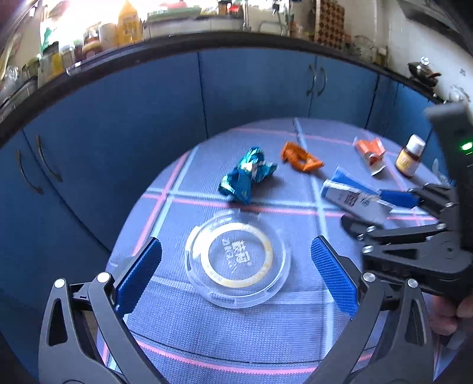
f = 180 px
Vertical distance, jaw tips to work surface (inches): 1.0
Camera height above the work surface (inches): 5.6
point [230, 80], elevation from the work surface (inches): 2.5
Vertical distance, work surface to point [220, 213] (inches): 0.0
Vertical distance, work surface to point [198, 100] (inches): 1.2
